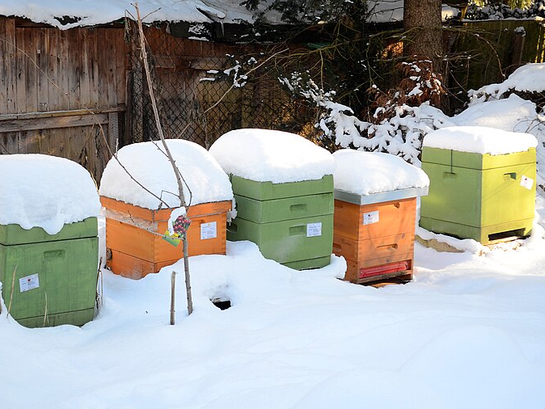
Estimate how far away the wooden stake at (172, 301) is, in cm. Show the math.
Edges: (173, 271), (172, 325)
Physical span ~ 36.8 cm
Apparent span = sqrt((173 - 172)**2 + (325 - 271)**2) = 54 px
Focal length ~ 780 px
Distance from the camera = focal length * physical span / apparent span = 780 * 36.8 / 54 = 531.6 cm
